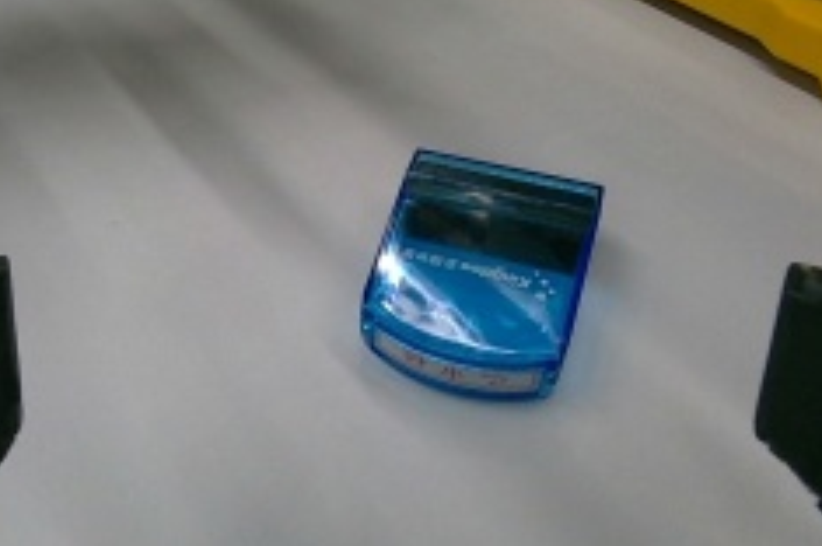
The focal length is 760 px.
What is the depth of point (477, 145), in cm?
23.7
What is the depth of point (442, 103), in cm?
25.3
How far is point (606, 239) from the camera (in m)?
0.207
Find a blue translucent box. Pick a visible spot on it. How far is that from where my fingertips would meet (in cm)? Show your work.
Where the fingertips would meet: pixel (370, 268), depth ~ 11.2 cm
Blue translucent box: pixel (473, 288), depth ~ 17.5 cm
Ahead = object depth - fingertip depth = 17.5 - 11.2 = 6.3 cm
Right of the fingertips ~ 2.9 cm
Down from the fingertips ~ 0.8 cm
Total distance = sqrt(ahead**2 + right**2 + down**2) = sqrt(6.3**2 + 2.9**2 + 0.8**2) = 7.0 cm
